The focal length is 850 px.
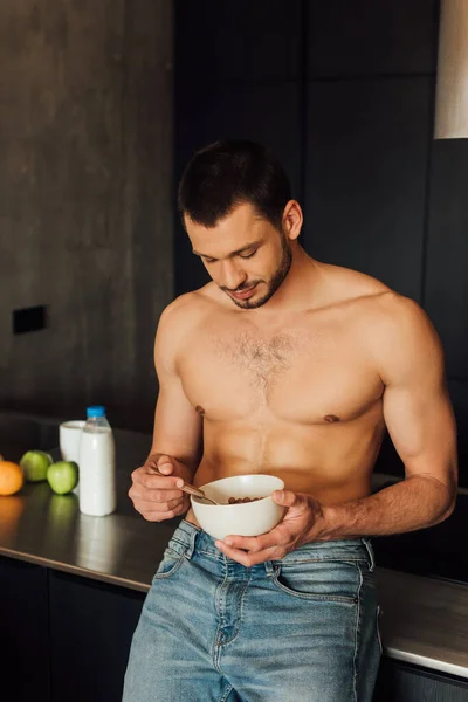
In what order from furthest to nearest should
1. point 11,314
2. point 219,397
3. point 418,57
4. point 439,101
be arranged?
point 418,57, point 11,314, point 219,397, point 439,101

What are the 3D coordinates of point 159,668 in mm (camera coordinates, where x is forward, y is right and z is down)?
(1238, -108, 463)

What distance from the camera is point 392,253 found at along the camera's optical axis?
11.3 ft

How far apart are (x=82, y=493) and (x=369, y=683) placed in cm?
77

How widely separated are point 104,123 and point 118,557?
210cm

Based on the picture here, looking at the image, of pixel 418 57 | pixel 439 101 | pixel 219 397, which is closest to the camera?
pixel 439 101

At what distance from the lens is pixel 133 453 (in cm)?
214

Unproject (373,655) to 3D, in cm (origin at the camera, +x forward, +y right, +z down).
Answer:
(122, 20, 44)

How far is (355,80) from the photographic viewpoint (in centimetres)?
340

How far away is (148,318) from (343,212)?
3.09 ft

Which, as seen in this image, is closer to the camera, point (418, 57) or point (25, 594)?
point (25, 594)

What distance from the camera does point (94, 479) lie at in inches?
68.4

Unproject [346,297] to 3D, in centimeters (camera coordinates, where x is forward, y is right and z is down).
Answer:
(141, 19, -9)

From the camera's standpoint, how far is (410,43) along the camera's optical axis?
330 centimetres

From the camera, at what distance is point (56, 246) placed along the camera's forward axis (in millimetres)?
2982

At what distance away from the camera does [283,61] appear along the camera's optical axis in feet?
11.5

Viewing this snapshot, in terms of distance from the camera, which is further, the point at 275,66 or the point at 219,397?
the point at 275,66

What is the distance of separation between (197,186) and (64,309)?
183 cm

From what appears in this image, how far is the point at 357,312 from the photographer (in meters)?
1.38

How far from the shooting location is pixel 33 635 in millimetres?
1573

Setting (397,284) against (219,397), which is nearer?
(219,397)

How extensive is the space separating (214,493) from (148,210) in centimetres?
248

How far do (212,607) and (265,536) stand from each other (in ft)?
0.66
